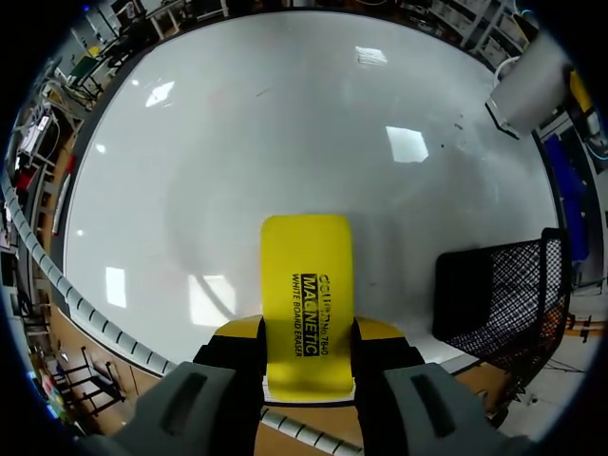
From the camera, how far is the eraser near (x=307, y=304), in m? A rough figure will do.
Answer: 0.09 metres.
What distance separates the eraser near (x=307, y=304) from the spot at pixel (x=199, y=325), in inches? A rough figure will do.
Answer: 4 inches.
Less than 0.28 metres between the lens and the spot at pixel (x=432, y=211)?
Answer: Yes.
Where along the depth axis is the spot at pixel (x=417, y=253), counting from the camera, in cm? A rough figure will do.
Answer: 14 centimetres.
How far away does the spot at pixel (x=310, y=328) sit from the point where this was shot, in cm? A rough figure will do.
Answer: 9 centimetres.
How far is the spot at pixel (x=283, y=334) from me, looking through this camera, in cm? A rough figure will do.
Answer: 9 centimetres.
